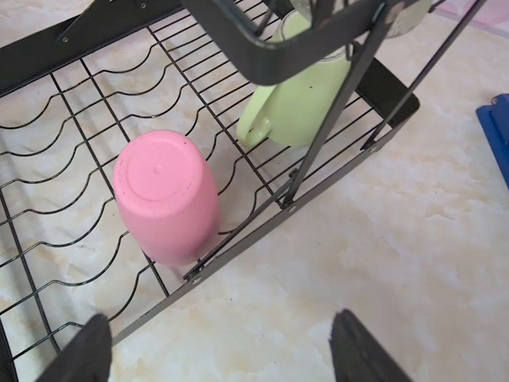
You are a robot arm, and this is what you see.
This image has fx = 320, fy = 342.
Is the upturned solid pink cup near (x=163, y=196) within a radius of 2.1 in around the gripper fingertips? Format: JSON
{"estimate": false}
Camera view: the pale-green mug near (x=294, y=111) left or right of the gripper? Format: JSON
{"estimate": "right"}
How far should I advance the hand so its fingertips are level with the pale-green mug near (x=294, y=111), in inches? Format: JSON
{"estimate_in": 8.1}
